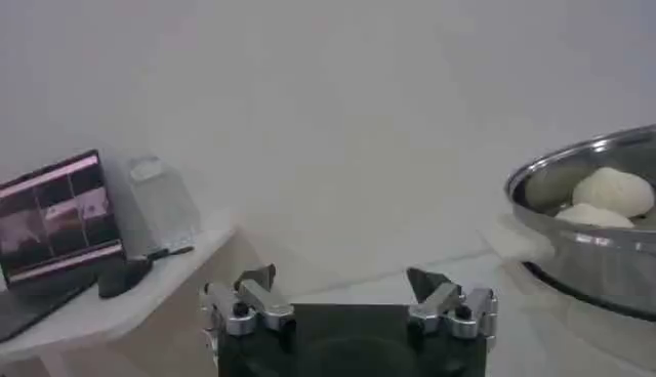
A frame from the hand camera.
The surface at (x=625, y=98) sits 22.4 inches from the camera.
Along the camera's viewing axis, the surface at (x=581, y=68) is 22.6 inches out.
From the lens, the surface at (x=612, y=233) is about 9.5 inches away.
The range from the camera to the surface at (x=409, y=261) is 28.3 inches.
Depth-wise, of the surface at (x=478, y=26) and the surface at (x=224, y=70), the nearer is the surface at (x=478, y=26).
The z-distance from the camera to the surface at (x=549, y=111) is 23.8 inches.
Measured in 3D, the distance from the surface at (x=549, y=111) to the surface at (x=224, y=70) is 24.5 inches.
